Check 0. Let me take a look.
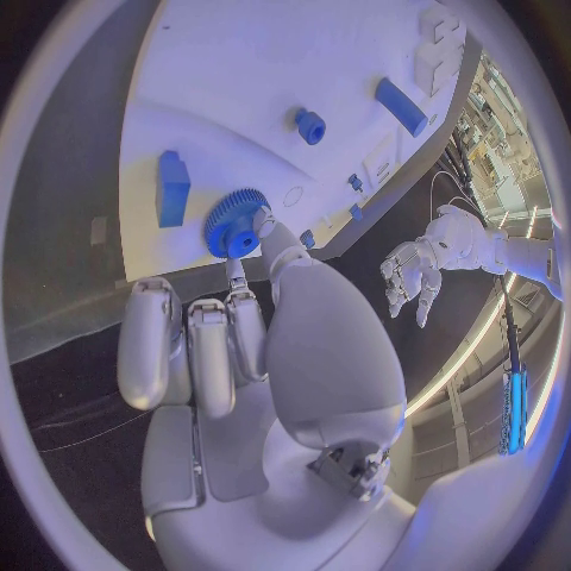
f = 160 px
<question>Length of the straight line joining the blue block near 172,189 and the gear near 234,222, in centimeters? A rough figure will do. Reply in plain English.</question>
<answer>The distance of the blue block near 172,189 from the gear near 234,222 is about 7 centimetres.</answer>
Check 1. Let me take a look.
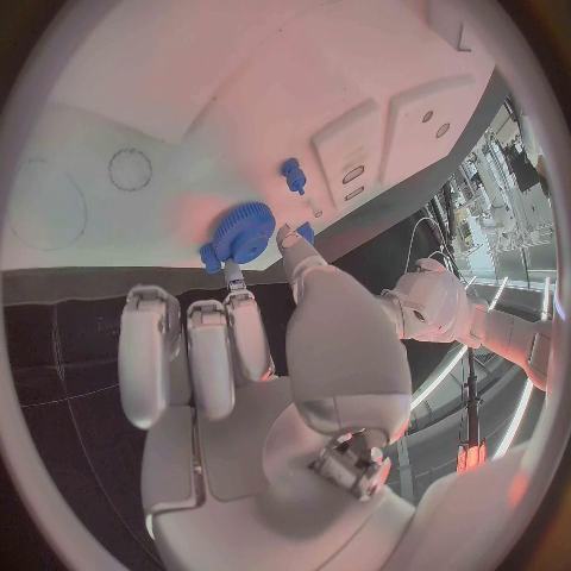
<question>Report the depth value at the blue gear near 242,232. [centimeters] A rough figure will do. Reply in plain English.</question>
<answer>The distance from the camera to the blue gear near 242,232 comes out to 13 centimetres.</answer>
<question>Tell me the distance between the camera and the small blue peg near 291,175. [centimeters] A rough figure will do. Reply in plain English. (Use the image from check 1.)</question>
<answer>The depth of the small blue peg near 291,175 is 11 centimetres.</answer>
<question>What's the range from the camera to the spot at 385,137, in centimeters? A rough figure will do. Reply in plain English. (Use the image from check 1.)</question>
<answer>In camera coordinates, the spot at 385,137 has a depth of 10 centimetres.</answer>
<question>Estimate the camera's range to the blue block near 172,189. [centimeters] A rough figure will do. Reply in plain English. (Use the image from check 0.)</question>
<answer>The distance from the camera to the blue block near 172,189 comes out to 5 centimetres.</answer>
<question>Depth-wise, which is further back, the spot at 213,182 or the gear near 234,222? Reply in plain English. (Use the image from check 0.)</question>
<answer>Given the spot at 213,182 and the gear near 234,222, the farther one from the lens is the gear near 234,222.</answer>
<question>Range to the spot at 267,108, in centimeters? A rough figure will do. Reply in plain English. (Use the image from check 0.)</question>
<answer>The scene depth at the spot at 267,108 is 6 centimetres.</answer>
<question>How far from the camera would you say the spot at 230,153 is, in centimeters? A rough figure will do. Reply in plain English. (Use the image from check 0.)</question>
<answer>The spot at 230,153 sits 8 centimetres from the camera.</answer>
